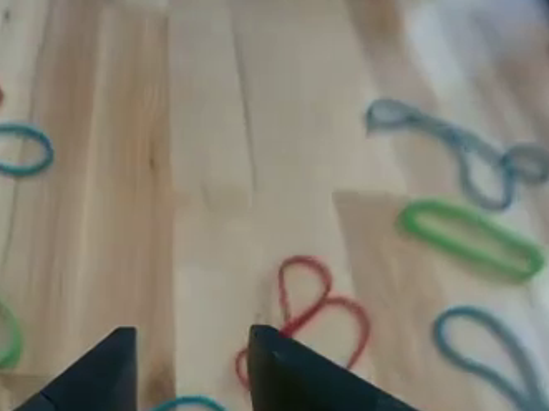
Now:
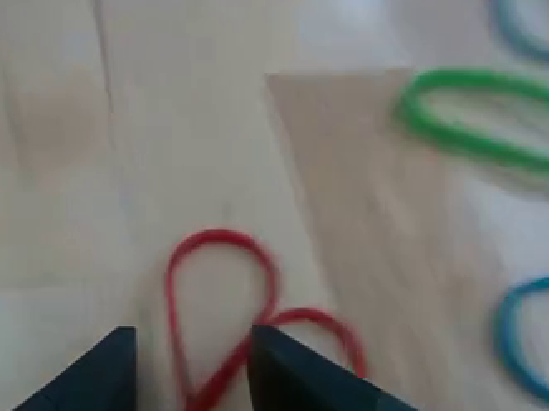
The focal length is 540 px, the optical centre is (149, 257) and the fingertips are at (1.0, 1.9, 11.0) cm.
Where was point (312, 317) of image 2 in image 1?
[344, 302]
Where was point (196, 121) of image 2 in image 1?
[296, 205]
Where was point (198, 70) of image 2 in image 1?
[299, 181]
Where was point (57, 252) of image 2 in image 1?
[228, 256]
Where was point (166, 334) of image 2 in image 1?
[279, 301]
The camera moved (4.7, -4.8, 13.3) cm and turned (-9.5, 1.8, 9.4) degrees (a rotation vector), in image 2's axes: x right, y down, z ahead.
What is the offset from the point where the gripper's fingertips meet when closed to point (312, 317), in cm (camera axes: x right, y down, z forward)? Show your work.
Match in image 1: (344, 302)
Lens distortion: small
With the camera's turn undone = (344, 302) rotated by (9.5, -1.8, -9.4) degrees = (323, 182)
Disparity in y = 182 - 317 = -135 px
Pixels from centre = 182 - 257 = -75 px
Depth = (focal length * move down - pixels from centre * move ahead) / disparity = (540 * (-4.8) - (-75) * 13.3) / (-135) = (-2592 - (-997.5)) / (-135) = -1594.5 / (-135) = 11.8 cm
Right of the camera = (x - centre x) * depth / focal length = (312 - 149) * 11.8 / 540 = 3.6 cm
Down from the camera = (y - centre y) * depth / focal length = (317 - 257) * 11.8 / 540 = 1.3 cm
From the fingertips = (right, down, depth) - fingertips = (3.6, 1.3, 11.8) - (1.0, 1.9, 11.0) = (2.6, -0.6, 0.8) cm
Between the fingers? maybe
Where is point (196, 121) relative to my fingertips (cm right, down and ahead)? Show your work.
Match in image 1: (296, 205)
Lens distortion: small
With the camera's turn undone = (296, 205) rotated by (9.5, -1.8, -9.4) degrees = (264, 91)
Disparity in x = 264 - 196 = 68 px
Pixels from centre = 264 - 149 = 115 px
Depth = (focal length * move right - pixels from centre * move ahead) / disparity = (540 * 4.7 - 115 * 13.3) / 68 = (2538 - 1529.5) / 68 = 1008.5 / 68 = 14.8 cm
Right of the camera = (x - centre x) * depth / focal length = (196 - 149) * 14.8 / 540 = 1.3 cm
Down from the camera = (y - centre y) * depth / focal length = (121 - 257) * 14.8 / 540 = -3.7 cm
From the fingertips = (right, down, depth) - fingertips = (1.3, -3.7, 14.8) - (1.0, 1.9, 11.0) = (0.3, -5.6, 3.8) cm
Between the fingers? no
